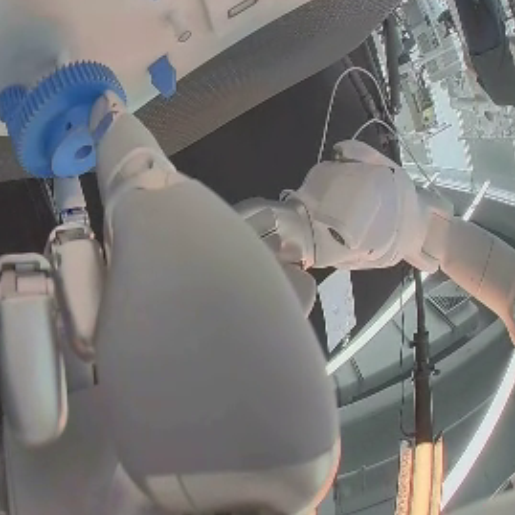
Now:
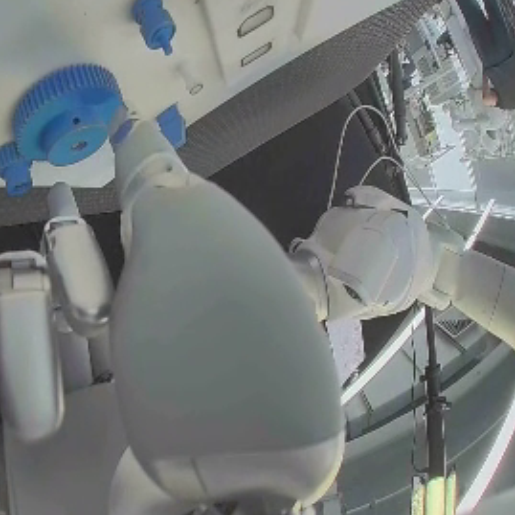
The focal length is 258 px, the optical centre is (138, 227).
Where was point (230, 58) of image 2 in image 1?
[217, 8]
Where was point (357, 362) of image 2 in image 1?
[347, 328]
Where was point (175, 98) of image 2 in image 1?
[165, 48]
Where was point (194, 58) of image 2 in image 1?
[182, 6]
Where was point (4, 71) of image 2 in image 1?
[7, 16]
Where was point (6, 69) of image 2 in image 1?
[9, 14]
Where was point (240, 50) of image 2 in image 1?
[226, 1]
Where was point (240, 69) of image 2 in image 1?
[228, 21]
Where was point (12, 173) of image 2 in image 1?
[12, 115]
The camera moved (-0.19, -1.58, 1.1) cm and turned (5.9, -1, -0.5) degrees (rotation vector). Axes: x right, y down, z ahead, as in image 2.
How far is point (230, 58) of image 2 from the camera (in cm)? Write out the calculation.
Same point in image 1: (217, 8)
Lens distortion: too large to triangulate
Depth by eye: about 14.9 cm
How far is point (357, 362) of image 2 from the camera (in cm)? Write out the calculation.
Same point in image 1: (347, 328)
Lens distortion: too large to triangulate
Depth by eye: about 91.8 cm
